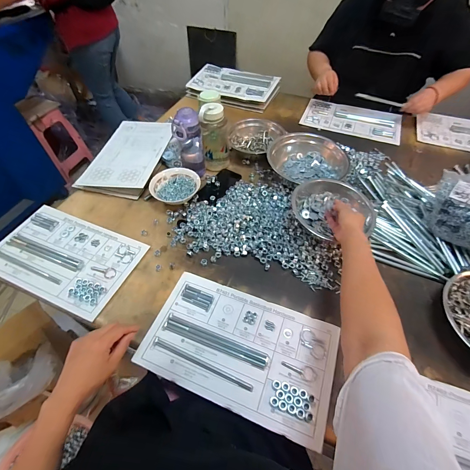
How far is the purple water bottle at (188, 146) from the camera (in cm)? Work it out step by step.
Endpoints: (190, 107), (199, 176)
Real size ≈ 21.3 cm
Size in the image = √((199 - 190)² + (176 - 107)²) = 70 px
Focal length ≈ 270 px
Depth = focal length · real size / size in the image = 270 · 21.3 / 70 = 82.2 cm
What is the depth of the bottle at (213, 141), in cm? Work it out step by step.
Endpoints: (210, 102), (220, 170)
Real size ≈ 21.7 cm
Size in the image = √((220 - 210)² + (170 - 102)²) = 69 px
Depth = focal length · real size / size in the image = 270 · 21.7 / 69 = 84.9 cm
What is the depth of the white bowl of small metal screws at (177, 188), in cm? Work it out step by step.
Endpoints: (148, 186), (200, 186)
Real size ≈ 15.7 cm
Size in the image = 200 - 148 = 52 px
Depth = focal length · real size / size in the image = 270 · 15.7 / 52 = 81.5 cm
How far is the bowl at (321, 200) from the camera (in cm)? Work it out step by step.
Endpoints: (292, 210), (374, 210)
Real size ≈ 21.4 cm
Size in the image = 374 - 292 = 82 px
Depth = focal length · real size / size in the image = 270 · 21.4 / 82 = 70.5 cm
